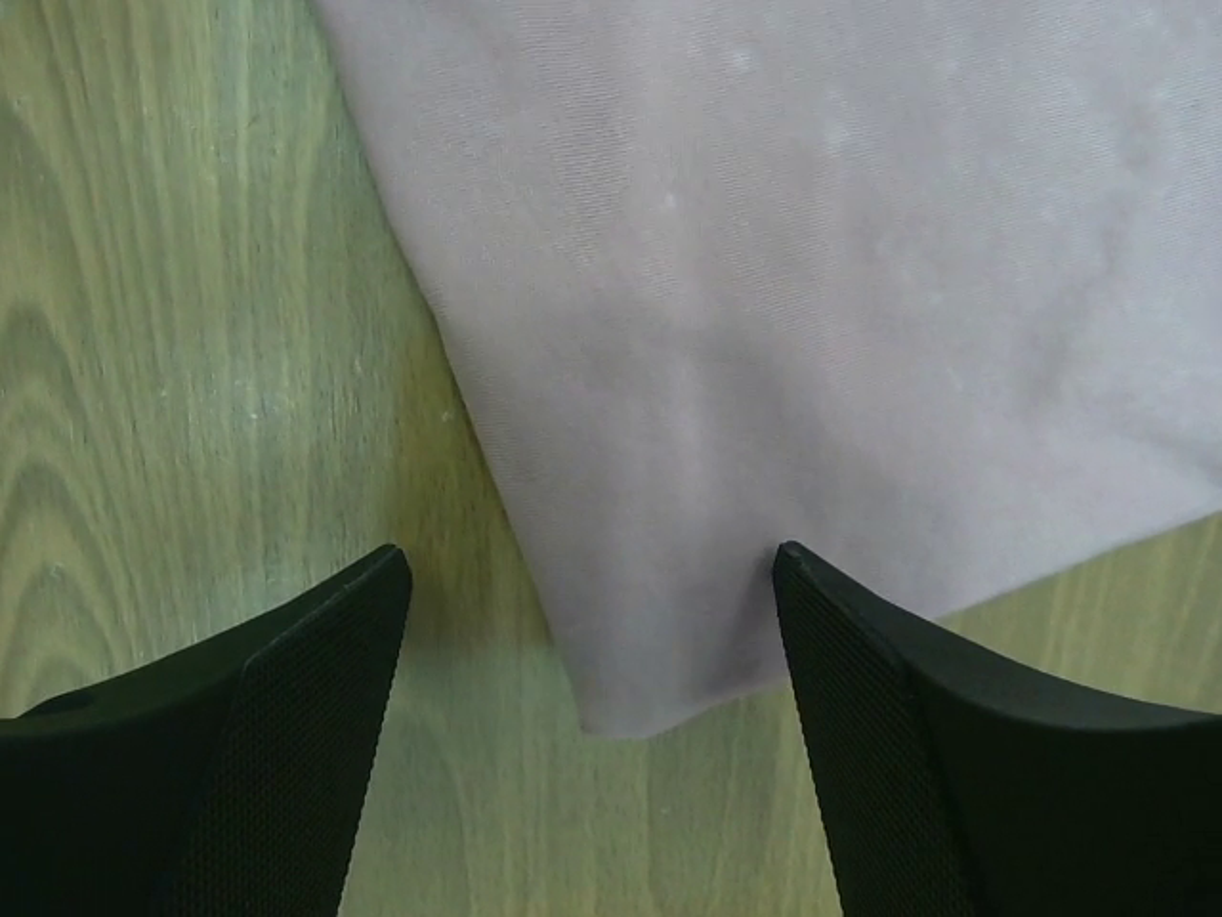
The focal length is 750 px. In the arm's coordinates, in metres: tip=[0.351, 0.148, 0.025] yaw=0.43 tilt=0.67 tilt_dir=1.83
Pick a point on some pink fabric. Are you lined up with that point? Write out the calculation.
Pink fabric: at (850, 277)
Going straight down, the gripper lands at: (580, 544)
Gap right in the picture ~ 0.055 m
Gap up in the picture ~ 0.055 m
Picture right, in the arm's axes = (cos(yaw), sin(yaw)) = (cos(0.43), sin(0.43)) = (0.909, 0.417)
Picture up, in the arm's axes = (-sin(yaw), cos(yaw)) = (-0.417, 0.909)
Move = gap right * picture right + gap up * picture up = 0.055 * (0.909, 0.417) + 0.055 * (-0.417, 0.909) = (0.027, 0.073) m
Target = tip + move = (0.351, 0.148) + (0.027, 0.073) = (0.378, 0.221) m
Length of the move = sqrt(0.027**2 + 0.073**2) = 0.078 m
Lined up (within 0.02 m)? 0.078 >= 0.02, so no
